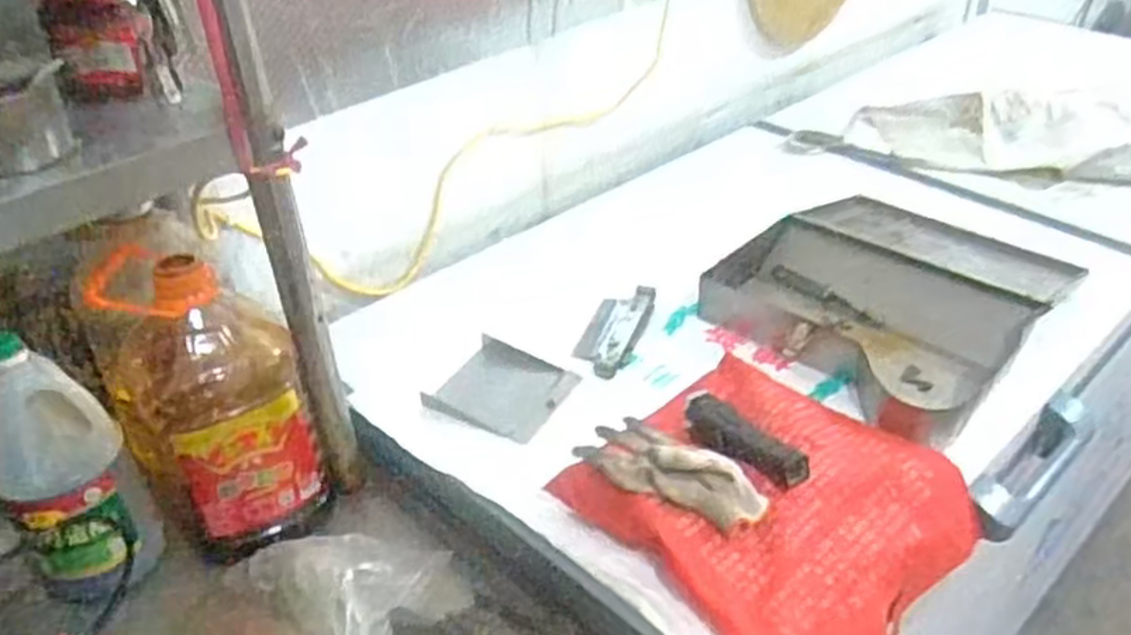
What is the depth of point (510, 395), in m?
1.064
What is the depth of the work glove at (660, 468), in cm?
88.6
